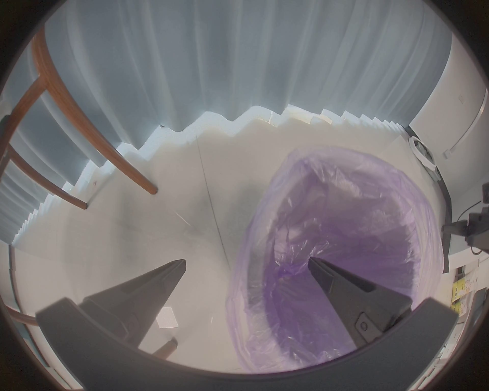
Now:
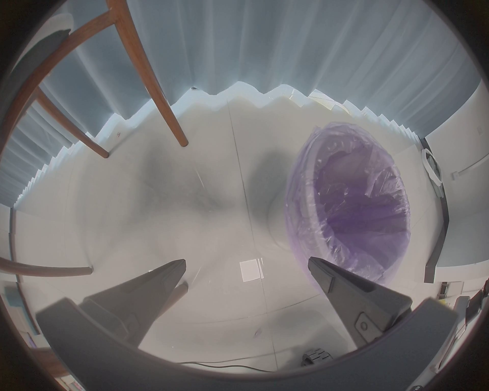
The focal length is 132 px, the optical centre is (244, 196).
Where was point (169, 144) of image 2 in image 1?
[140, 192]
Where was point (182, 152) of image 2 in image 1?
[153, 200]
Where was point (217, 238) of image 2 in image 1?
[197, 292]
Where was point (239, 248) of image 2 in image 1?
[222, 300]
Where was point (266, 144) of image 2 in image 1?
[240, 178]
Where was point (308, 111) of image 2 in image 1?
[284, 130]
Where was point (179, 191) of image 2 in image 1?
[153, 243]
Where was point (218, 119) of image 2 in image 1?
[188, 157]
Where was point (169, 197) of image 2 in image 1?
[145, 250]
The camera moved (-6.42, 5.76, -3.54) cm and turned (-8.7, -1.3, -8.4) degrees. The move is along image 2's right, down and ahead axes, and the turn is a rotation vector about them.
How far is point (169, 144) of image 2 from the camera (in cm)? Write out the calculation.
Match in image 1: (140, 192)
Lens distortion: too large to triangulate
Depth ~ 38.9 cm
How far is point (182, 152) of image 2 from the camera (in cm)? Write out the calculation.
Match in image 1: (153, 200)
Lens distortion: too large to triangulate
Depth ~ 38.5 cm
